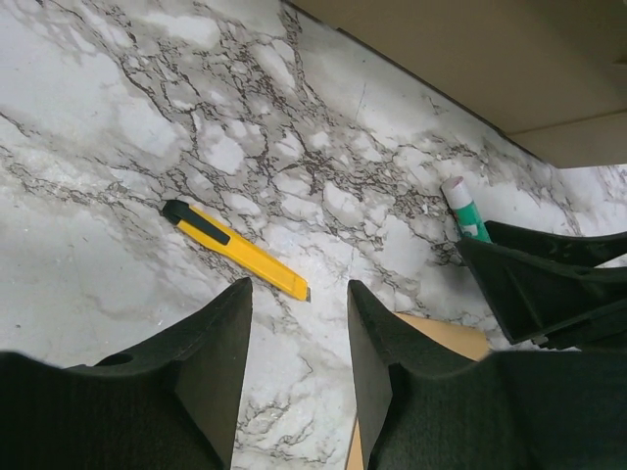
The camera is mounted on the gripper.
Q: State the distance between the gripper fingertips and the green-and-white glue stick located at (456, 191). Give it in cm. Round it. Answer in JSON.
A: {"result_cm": 22}
